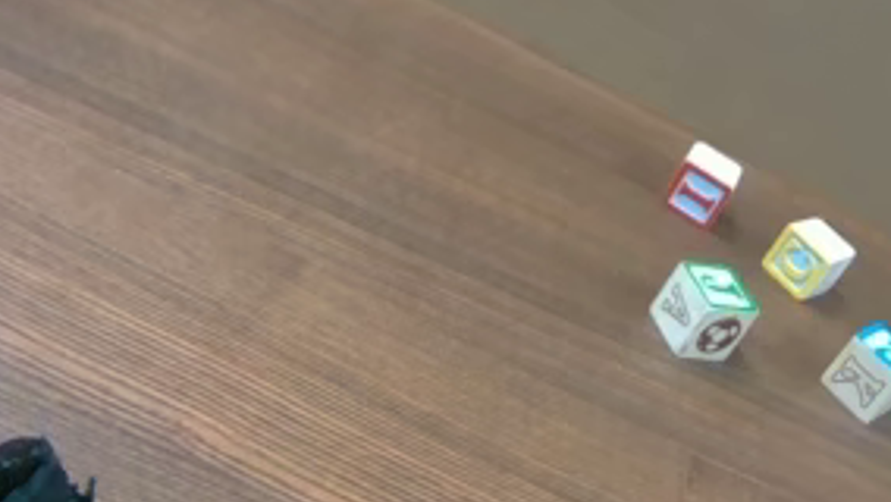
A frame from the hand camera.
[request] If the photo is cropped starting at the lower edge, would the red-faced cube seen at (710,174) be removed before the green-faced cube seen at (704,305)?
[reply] no
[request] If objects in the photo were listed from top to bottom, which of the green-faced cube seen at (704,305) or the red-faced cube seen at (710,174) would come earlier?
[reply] the red-faced cube
